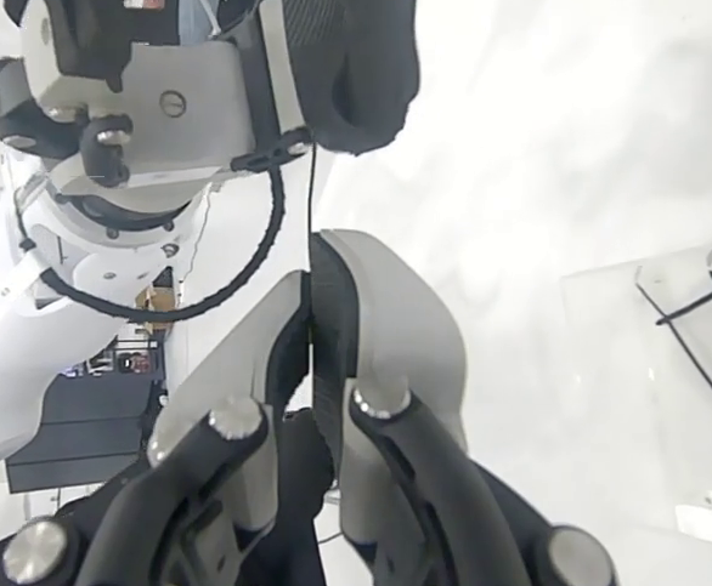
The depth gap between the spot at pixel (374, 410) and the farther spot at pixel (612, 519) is seventeen centimetres.
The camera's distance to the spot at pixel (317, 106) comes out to sixteen centimetres.
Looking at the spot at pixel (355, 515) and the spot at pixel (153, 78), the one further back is the spot at pixel (153, 78).
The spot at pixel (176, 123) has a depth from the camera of sixteen centimetres.
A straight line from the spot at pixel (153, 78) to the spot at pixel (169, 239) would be eleven centimetres long.
